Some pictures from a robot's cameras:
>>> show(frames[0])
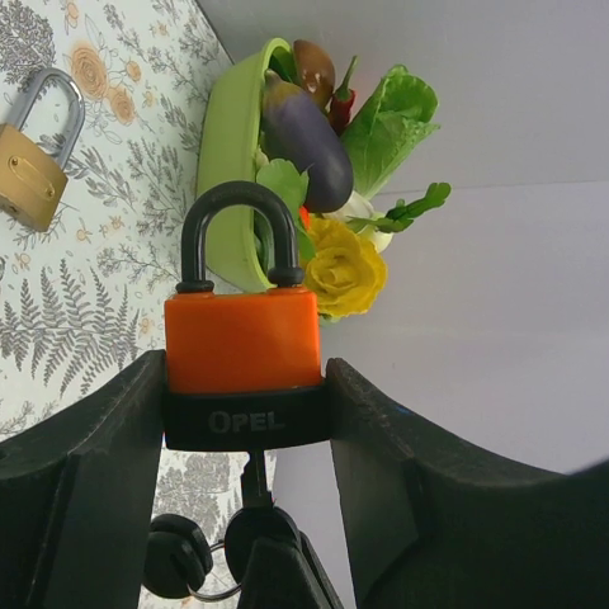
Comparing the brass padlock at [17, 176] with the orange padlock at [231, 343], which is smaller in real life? orange padlock
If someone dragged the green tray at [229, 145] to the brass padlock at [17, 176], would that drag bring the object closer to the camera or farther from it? closer
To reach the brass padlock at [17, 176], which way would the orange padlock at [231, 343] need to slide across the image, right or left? left
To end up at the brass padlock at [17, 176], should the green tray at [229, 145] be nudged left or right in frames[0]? left
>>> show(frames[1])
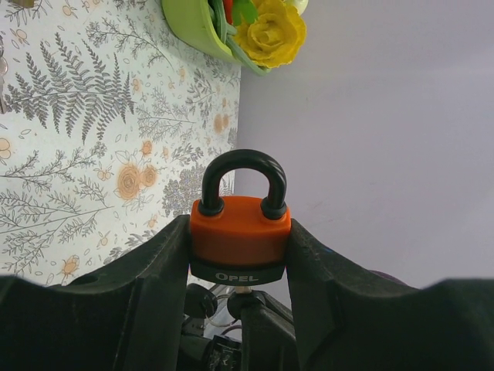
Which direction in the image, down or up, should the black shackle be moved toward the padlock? down
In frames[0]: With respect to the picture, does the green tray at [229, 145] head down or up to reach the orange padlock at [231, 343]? down
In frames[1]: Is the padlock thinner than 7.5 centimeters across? Yes
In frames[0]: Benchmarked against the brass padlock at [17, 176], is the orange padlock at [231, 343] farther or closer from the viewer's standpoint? closer
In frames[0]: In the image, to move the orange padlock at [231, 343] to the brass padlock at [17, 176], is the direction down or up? up
